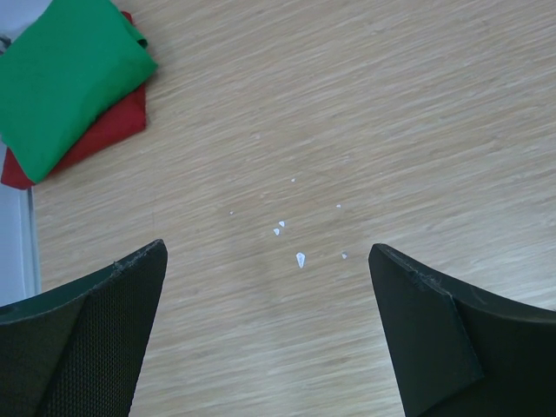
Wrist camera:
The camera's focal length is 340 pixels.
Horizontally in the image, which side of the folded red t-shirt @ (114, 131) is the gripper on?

Right

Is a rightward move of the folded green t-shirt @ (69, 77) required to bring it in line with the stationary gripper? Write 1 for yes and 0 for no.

1

